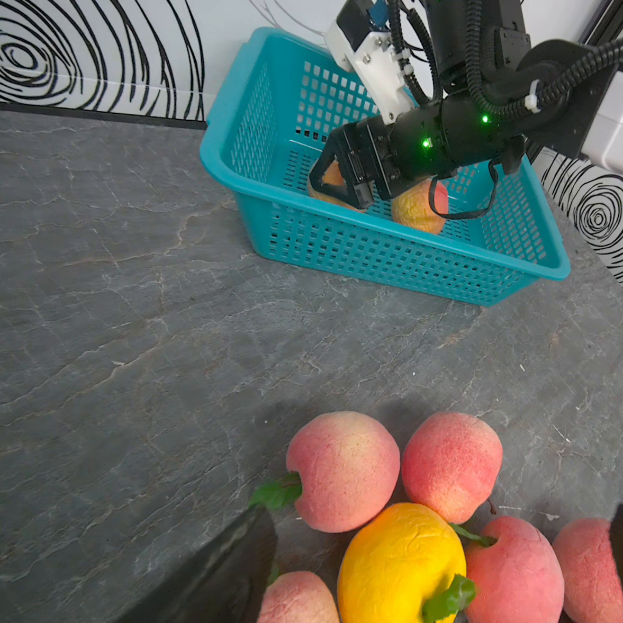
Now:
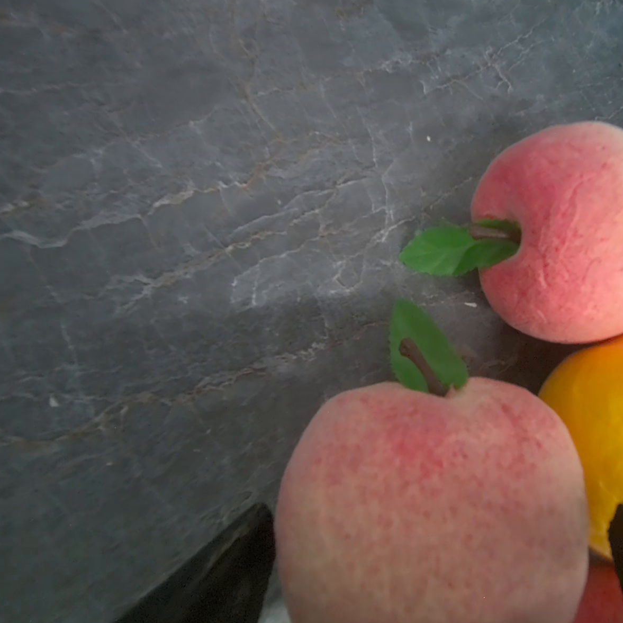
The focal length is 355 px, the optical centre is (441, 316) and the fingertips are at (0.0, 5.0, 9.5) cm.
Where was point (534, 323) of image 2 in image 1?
[320, 527]
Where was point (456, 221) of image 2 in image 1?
[276, 477]
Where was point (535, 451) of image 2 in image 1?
[282, 610]
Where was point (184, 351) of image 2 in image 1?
[102, 617]
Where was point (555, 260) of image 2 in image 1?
[313, 497]
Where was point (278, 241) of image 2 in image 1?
[166, 522]
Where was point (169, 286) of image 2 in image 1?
[93, 577]
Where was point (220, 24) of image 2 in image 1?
[131, 404]
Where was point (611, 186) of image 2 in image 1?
[331, 455]
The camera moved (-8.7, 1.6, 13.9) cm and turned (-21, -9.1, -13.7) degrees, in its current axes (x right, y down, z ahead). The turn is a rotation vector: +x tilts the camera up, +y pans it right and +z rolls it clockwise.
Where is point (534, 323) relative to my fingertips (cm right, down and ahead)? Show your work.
In image 1: (320, 527)
Lens distortion: small
With the camera's turn undone = (320, 527) rotated by (21, 9.1, 13.7) degrees = (366, 351)
Parallax in x = 366 - 534 = -168 px
Pixels from centre = 366 - 441 = -75 px
Depth = (focal length · move right - pixels from centre · move ahead) / parallax = (355 · (-8.7) - (-75) · 13.9) / (-168) = (-3088.5 - (-1042.5)) / (-168) = -2046 / (-168) = 12.2 cm
Right of the camera = (x - centre x) · depth / focal length = (534 - 441) · 12.2 / 355 = 3.2 cm
Down from the camera = (y - centre y) · depth / focal length = (323 - 316) · 12.2 / 355 = 0.2 cm
Offset = (right, down, depth) - fingertips = (3.2, 0.2, 12.2) - (0.0, 5.0, 9.5) = (3.2, -4.8, 2.7) cm
Between the fingers? no
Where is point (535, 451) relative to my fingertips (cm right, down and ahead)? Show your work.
In image 1: (282, 610)
Lens distortion: small
With the camera's turn undone = (282, 610) rotated by (21, 9.1, 13.7) degrees = (330, 399)
Parallax in x = 330 - 535 = -205 px
Pixels from centre = 330 - 441 = -111 px
Depth = (focal length · move right - pixels from centre · move ahead) / parallax = (355 · (-8.7) - (-111) · 13.9) / (-205) = (-3088.5 - (-1542.9)) / (-205) = -1545.6 / (-205) = 7.5 cm
Right of the camera ≈ 2.0 cm
Down from the camera ≈ 2.7 cm
Offset = (right, down, depth) - fingertips = (2.0, 2.7, 7.5) - (0.0, 5.0, 9.5) = (2.0, -2.3, -2.0) cm
Between the fingers? no
